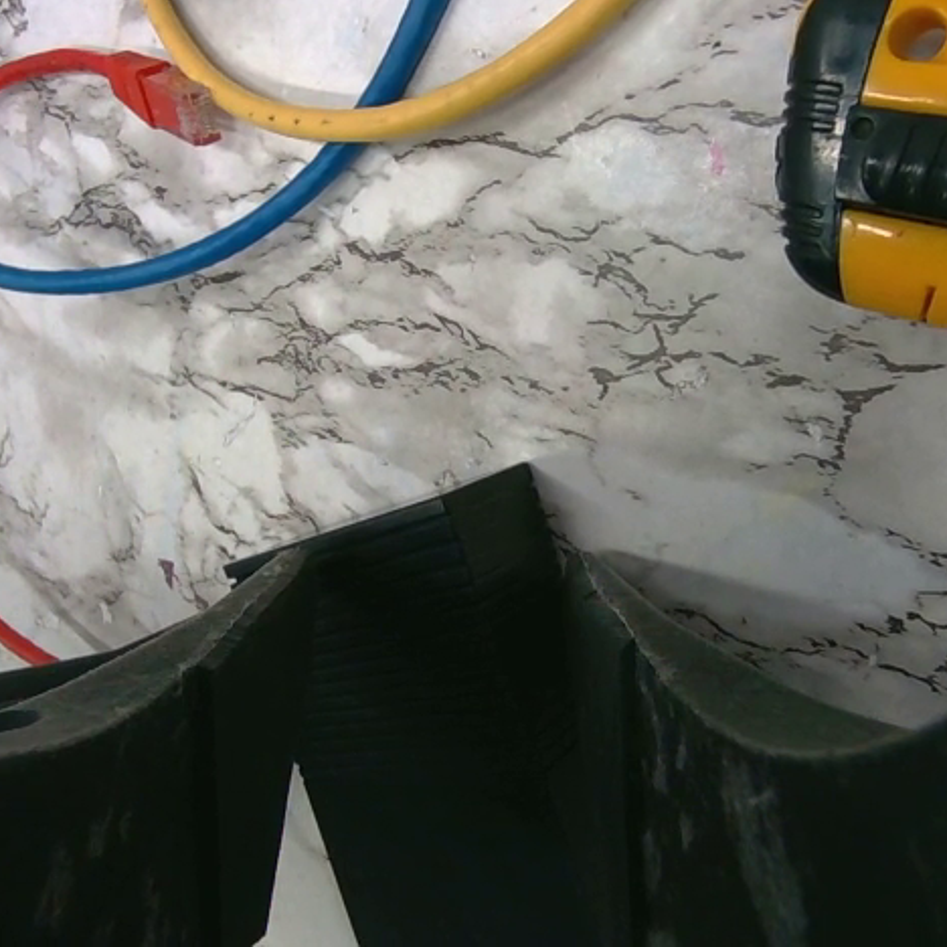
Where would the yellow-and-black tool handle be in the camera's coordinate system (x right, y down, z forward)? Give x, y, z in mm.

(54, -36, 89)

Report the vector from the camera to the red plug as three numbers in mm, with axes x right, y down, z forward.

(-70, -84, 179)

